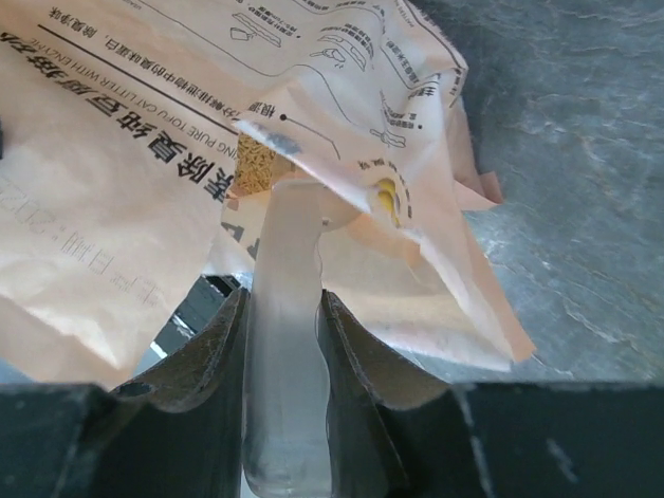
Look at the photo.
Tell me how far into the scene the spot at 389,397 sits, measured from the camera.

69 mm

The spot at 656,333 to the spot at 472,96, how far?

180 mm

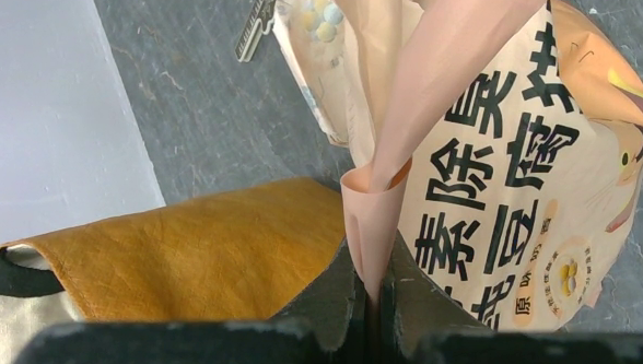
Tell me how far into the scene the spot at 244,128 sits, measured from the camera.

521 mm

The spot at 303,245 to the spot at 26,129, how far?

486 mm

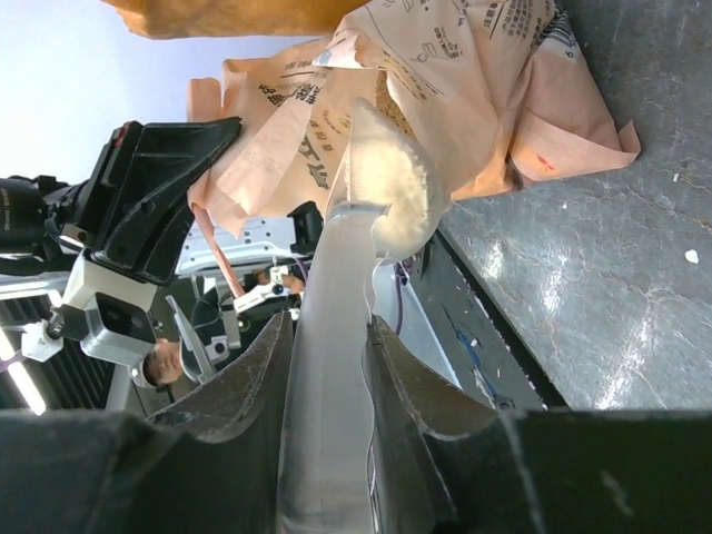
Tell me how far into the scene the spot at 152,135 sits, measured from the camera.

321 mm

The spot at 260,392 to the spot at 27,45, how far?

863 mm

